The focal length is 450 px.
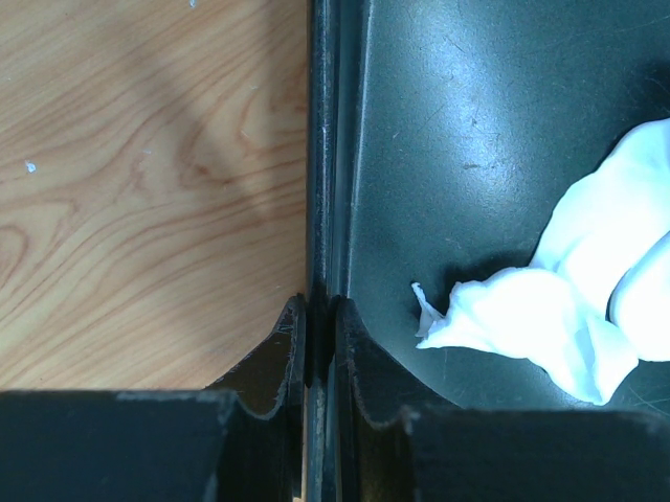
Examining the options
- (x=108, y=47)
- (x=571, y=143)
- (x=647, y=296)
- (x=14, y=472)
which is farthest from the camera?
(x=647, y=296)

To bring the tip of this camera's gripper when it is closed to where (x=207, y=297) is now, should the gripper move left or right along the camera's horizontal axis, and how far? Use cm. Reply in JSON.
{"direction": "left", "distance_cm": 3.7}

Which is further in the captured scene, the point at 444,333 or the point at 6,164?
the point at 444,333

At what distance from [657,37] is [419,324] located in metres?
0.11

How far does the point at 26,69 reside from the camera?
0.11 metres

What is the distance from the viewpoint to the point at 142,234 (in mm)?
135

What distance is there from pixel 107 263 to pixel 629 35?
16.5 centimetres

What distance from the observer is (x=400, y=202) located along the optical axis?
13.9cm

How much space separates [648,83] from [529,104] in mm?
36

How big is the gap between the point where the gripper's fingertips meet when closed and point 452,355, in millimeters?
54

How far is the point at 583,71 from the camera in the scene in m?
0.13

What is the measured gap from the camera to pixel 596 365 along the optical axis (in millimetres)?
162

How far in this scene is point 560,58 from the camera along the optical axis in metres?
0.13

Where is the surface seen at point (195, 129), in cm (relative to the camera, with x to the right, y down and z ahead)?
(-3.9, -3.4, 12.4)

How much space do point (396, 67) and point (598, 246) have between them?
0.09 meters

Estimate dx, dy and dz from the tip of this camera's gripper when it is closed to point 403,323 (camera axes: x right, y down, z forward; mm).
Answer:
(28, 7, 9)

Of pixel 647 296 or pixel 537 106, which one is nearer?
pixel 537 106

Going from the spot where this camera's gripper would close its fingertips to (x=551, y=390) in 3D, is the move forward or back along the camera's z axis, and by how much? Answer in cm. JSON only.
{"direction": "forward", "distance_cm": 2.9}

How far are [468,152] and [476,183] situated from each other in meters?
0.01

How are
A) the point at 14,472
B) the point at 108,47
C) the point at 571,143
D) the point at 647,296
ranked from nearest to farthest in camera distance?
1. the point at 14,472
2. the point at 108,47
3. the point at 571,143
4. the point at 647,296

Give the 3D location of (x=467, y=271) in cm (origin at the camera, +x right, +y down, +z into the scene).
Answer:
(4.4, 0.7, 15.1)

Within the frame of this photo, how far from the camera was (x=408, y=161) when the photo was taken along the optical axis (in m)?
0.13

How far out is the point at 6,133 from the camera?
11.8 cm

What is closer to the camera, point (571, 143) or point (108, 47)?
point (108, 47)

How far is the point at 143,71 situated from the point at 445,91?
8.1cm

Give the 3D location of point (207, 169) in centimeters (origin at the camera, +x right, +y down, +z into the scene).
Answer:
(-3.7, -2.3, 12.9)

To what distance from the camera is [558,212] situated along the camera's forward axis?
0.15 meters
